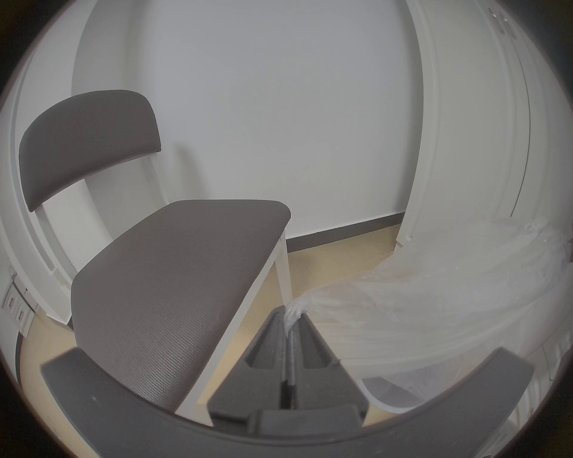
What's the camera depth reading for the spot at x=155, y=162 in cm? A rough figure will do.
34 cm
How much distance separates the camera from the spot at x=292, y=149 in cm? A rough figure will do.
55 cm
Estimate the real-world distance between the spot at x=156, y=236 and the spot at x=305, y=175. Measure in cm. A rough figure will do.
55 cm
